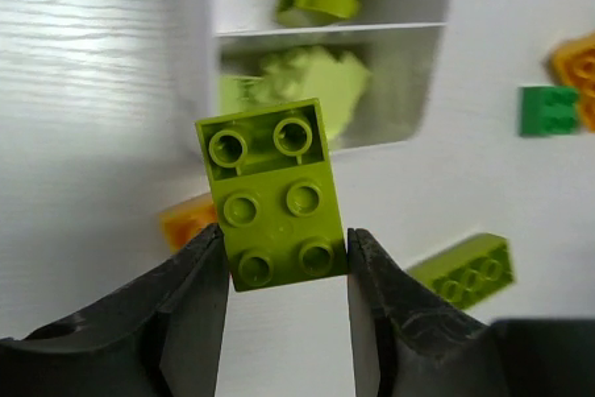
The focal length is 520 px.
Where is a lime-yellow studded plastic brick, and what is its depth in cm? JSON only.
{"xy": [266, 156], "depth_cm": 13.9}
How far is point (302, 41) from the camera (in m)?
0.203
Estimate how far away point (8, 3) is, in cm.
21.9
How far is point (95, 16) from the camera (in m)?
0.234
